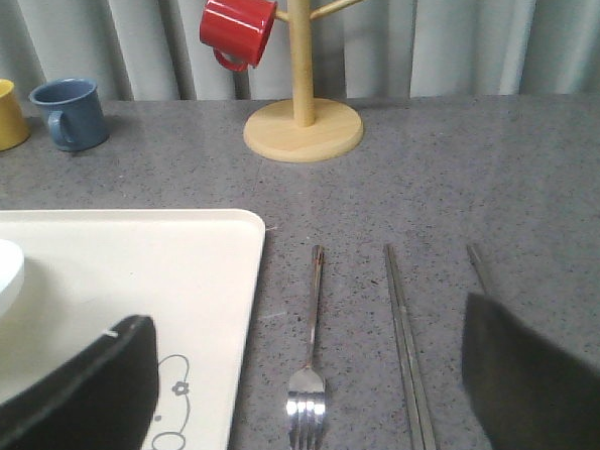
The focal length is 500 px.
Input: Camera-to-spot at pixel [342, 18] range? [cm] Leave out the unit.
Output: 63.9
Input: Along the viewing direction, how far away is the spot at pixel [180, 322]? [cm] Leave out the unit.
Output: 38.7
Input: Estimate the depth separation of the spot at pixel [596, 78] relative to the spot at pixel [385, 389]. [cm] Leave out the unit.
Output: 33.1
Input: Depth of the spot at pixel [433, 104] from the viewer? [cm] Leave out the unit.
Output: 65.8
Input: Which has the larger distance to the camera, the spot at pixel [165, 205] or the spot at pixel [116, 360]?
Output: spot at pixel [165, 205]
Input: If you measured straight from the spot at pixel [433, 104] to the spot at pixel [165, 205] with a ruler, what would you get? [cm] Leave out the unit.
Output: 37.5
